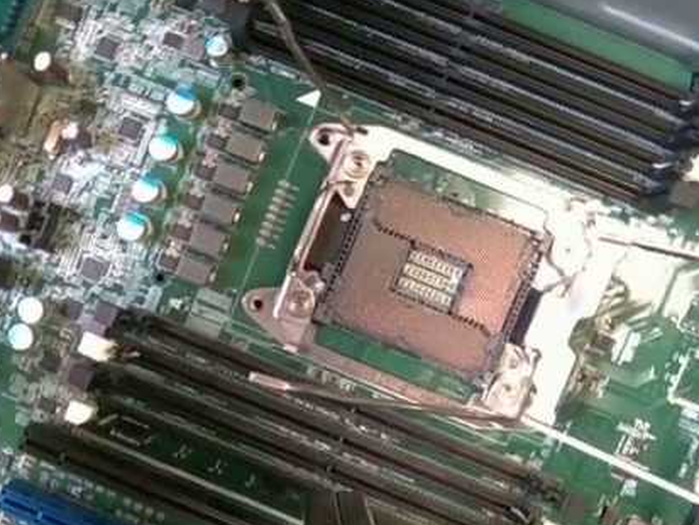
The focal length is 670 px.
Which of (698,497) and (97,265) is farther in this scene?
(97,265)

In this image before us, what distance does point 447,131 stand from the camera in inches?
8.50

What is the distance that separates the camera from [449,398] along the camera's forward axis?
21.2cm

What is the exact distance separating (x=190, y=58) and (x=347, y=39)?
50 millimetres

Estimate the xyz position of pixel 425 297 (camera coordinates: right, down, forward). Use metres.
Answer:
(0.024, 0.011, 0.213)

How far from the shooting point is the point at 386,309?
0.690 ft

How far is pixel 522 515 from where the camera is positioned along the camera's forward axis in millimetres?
203

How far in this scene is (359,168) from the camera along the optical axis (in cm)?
20.9

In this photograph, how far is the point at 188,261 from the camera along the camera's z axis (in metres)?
0.203

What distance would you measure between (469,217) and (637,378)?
2.90 inches

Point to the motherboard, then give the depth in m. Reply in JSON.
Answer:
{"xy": [168, 215], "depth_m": 0.210}

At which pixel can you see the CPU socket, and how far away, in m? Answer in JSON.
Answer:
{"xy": [432, 275], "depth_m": 0.213}

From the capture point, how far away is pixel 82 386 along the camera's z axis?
188 mm

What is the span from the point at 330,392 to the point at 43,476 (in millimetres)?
99

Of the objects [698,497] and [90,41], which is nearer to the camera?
[698,497]

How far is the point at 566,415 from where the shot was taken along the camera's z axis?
21.4 centimetres

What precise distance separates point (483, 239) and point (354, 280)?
0.138 ft

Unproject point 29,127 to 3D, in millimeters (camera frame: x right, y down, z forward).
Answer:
(-103, -44, 210)

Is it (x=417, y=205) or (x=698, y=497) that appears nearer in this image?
(x=698, y=497)
